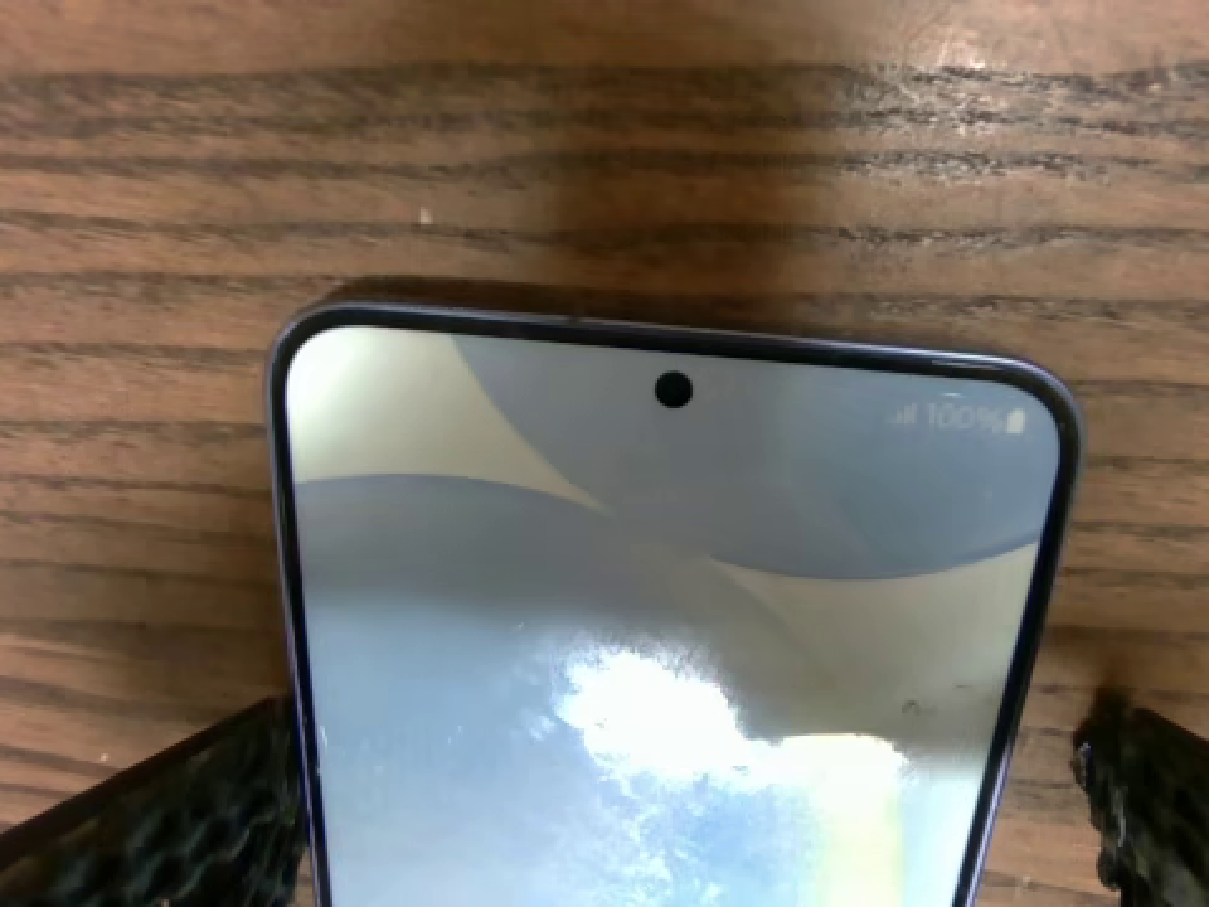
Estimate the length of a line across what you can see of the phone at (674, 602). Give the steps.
True size ≈ 8.1 cm
Edges: (288, 602), (1046, 602)
Apparent size = 1046 − 288 = 758 px
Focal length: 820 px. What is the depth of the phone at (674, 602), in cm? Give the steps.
Distance = focal length × true size ÷ apparent size = 820 × 8.1 ÷ 758 = 8.8 cm
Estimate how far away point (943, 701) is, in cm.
9.1
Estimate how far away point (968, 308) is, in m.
0.079
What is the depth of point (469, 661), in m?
0.088
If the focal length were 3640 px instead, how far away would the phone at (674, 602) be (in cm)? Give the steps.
Distance = focal length × true size ÷ apparent size = 3640 × 8.1 ÷ 758 = 38.9 cm
